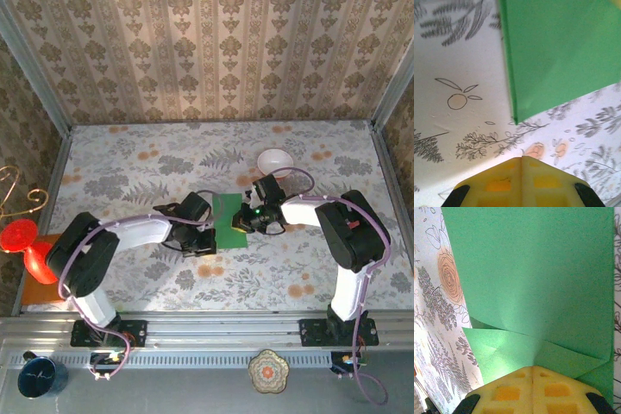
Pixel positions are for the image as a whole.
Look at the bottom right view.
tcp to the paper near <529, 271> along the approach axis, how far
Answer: Roughly 0.005 metres
